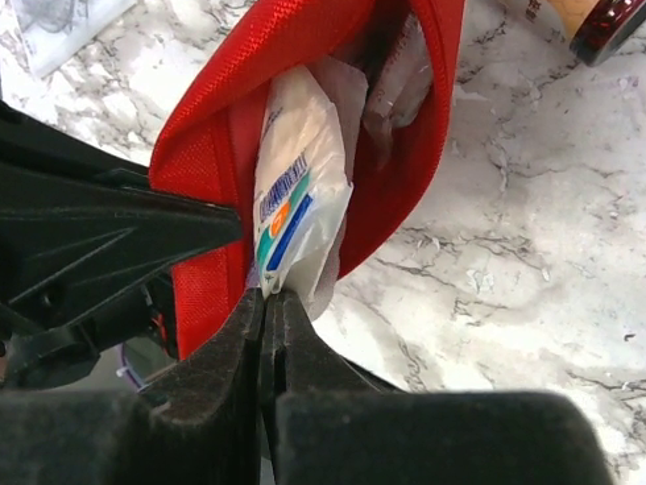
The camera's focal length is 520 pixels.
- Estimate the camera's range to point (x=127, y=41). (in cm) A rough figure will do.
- 38 cm
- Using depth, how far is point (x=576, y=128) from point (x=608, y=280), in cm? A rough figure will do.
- 7 cm
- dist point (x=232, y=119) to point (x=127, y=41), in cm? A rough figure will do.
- 27 cm
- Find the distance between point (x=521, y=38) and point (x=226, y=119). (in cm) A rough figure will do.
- 14 cm
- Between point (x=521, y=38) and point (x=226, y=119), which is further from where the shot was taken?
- point (x=521, y=38)
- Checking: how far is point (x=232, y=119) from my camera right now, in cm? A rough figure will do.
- 16 cm
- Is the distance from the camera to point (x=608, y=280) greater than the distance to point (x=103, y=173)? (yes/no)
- yes
